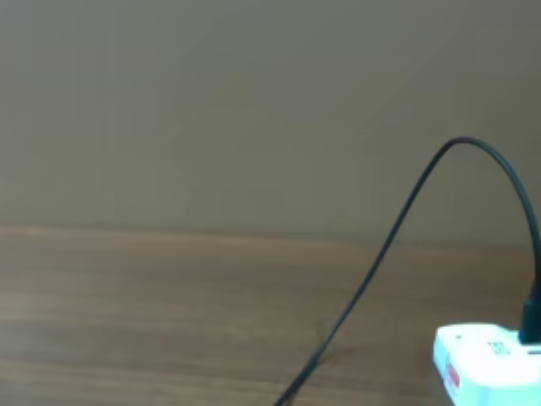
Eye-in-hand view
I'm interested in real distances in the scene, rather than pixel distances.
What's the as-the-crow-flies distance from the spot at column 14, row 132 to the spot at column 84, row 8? Approximately 14.5 cm
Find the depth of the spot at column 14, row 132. Approximately 65.2 cm
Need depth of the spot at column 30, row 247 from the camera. Approximately 62.7 cm
